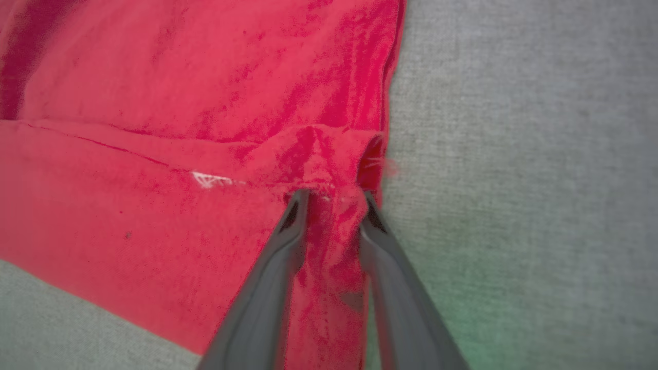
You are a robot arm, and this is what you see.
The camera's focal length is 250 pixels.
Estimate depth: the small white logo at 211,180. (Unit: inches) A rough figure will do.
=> Around 4 in
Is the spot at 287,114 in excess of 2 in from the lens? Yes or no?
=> Yes
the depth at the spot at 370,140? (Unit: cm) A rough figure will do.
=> Around 9 cm
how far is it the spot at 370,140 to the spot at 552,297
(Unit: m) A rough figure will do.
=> Around 0.08 m
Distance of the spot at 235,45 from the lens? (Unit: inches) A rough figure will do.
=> Around 5 in
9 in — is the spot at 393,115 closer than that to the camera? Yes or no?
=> Yes
